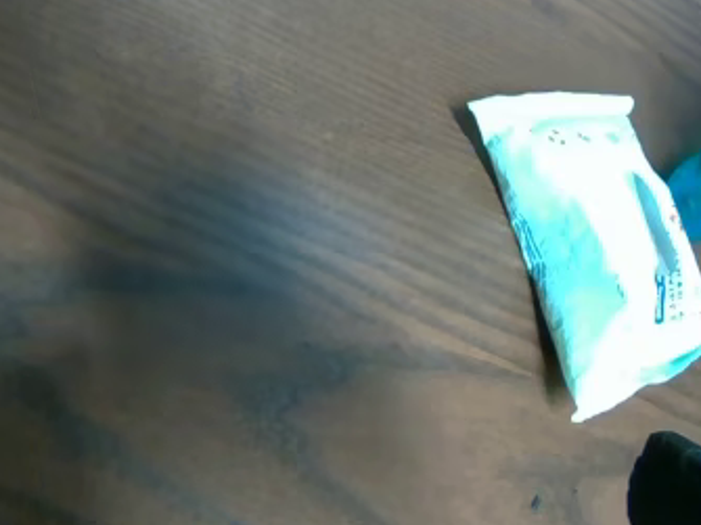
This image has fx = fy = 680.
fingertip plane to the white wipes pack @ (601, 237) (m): 0.140
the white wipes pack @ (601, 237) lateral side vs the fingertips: right
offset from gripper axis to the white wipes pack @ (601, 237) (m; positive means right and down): (0.105, 0.034)
